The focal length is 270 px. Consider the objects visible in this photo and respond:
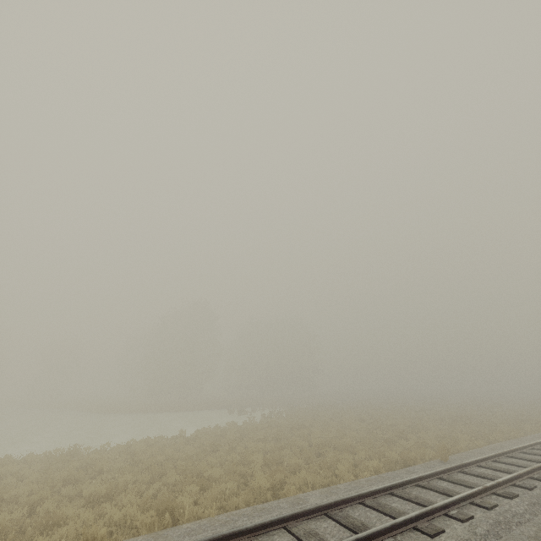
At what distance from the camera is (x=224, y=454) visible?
13609mm

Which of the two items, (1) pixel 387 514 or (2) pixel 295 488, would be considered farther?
(2) pixel 295 488

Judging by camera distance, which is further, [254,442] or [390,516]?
[254,442]

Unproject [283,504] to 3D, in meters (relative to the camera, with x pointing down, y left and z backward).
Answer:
(6.68, -0.37, -7.73)

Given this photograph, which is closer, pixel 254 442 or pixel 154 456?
pixel 154 456

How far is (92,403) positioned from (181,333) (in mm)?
17035

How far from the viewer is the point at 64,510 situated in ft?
24.6

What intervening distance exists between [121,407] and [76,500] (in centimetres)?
3312

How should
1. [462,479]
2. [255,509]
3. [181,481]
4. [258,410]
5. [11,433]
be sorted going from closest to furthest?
1. [255,509]
2. [462,479]
3. [181,481]
4. [11,433]
5. [258,410]

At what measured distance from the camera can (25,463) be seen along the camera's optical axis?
43.0ft

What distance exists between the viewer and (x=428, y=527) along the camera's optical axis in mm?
5996

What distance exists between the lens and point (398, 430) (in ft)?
58.5

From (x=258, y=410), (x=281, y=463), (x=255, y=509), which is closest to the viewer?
(x=255, y=509)

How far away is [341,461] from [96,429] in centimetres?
2493

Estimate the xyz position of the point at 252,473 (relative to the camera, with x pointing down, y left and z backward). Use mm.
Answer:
(8373, 749, -11141)
